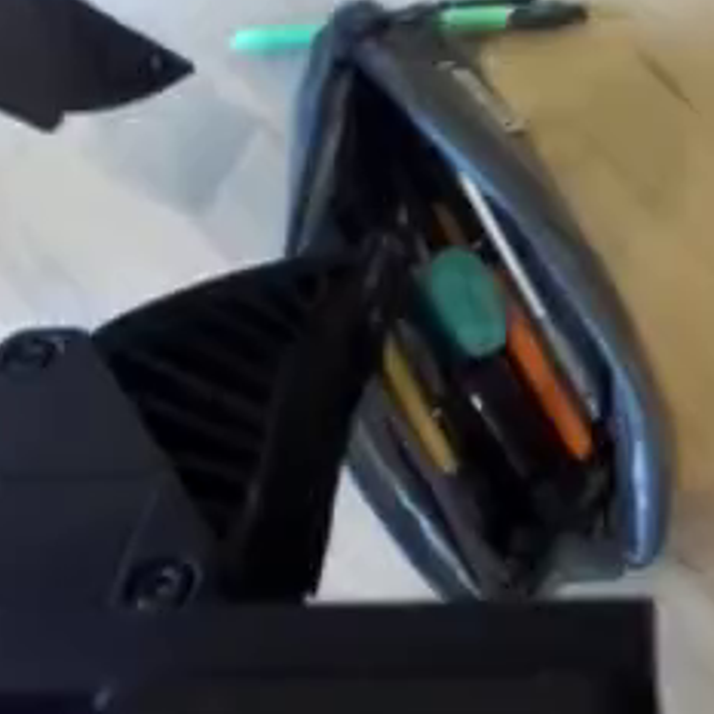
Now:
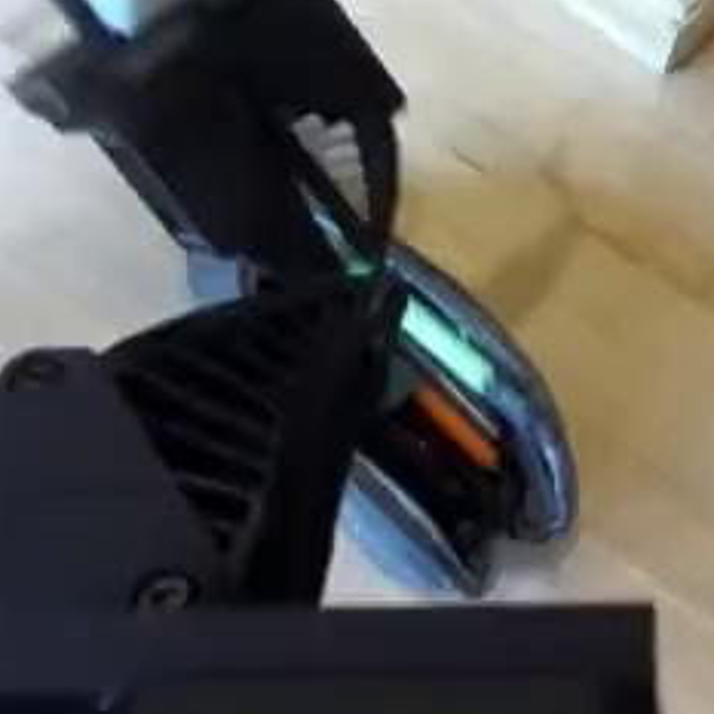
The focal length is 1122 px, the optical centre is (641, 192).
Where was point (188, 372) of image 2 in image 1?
on the gripper
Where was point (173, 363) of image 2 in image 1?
on the gripper
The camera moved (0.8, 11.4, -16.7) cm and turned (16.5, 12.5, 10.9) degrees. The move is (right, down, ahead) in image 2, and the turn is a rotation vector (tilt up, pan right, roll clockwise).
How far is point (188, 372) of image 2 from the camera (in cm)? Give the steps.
Same point in image 1: it moves with the camera, so can't triangulate
Depth ≈ 14.6 cm
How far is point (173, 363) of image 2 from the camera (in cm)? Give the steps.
Same point in image 1: it moves with the camera, so can't triangulate
Depth ≈ 14.7 cm
